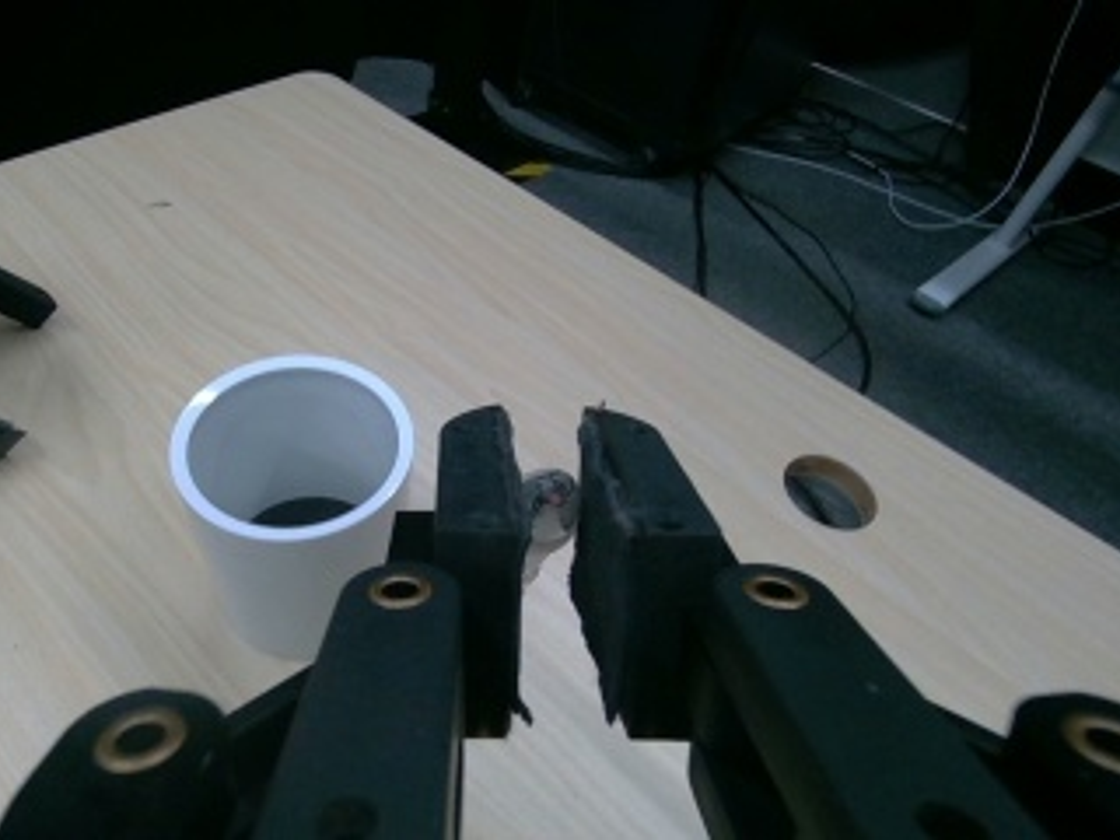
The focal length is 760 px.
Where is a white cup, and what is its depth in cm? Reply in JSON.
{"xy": [292, 432], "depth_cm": 32.0}
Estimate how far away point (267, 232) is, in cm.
50.6
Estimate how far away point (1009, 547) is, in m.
0.396
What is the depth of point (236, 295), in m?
0.461
